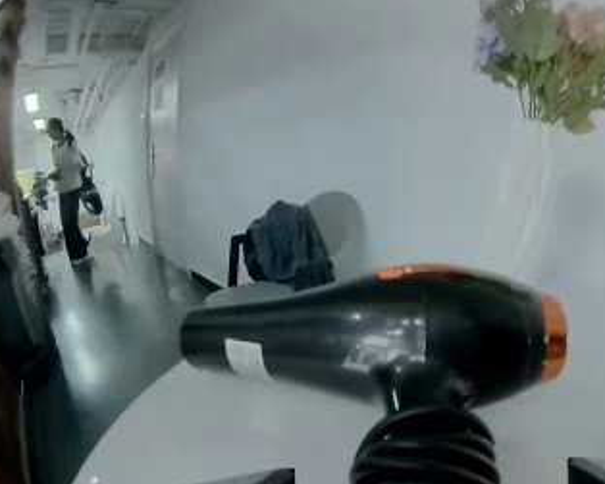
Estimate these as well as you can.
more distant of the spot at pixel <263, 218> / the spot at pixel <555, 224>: the spot at pixel <263, 218>
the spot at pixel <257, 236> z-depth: 1.26 meters
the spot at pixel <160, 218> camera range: 3.11 meters
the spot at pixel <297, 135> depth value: 1.34 meters
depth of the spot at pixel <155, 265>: 3.14 meters
